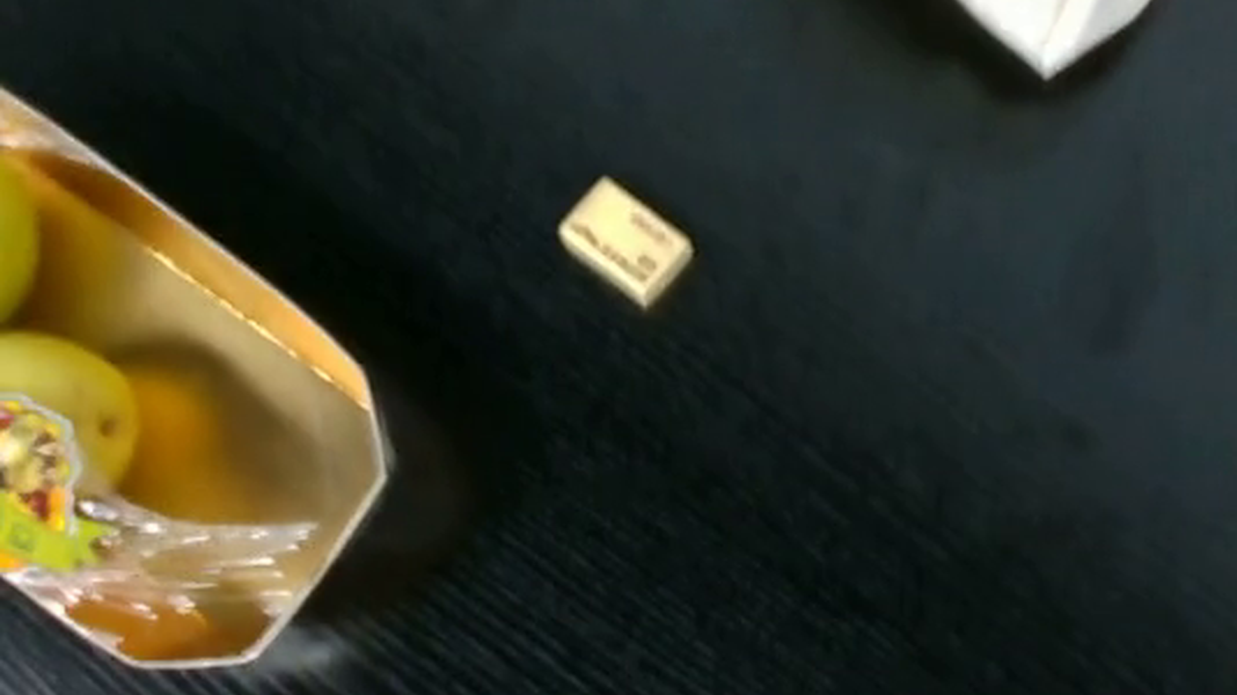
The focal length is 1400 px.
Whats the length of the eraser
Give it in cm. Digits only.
4
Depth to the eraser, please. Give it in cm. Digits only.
43
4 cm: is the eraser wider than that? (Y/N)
N.
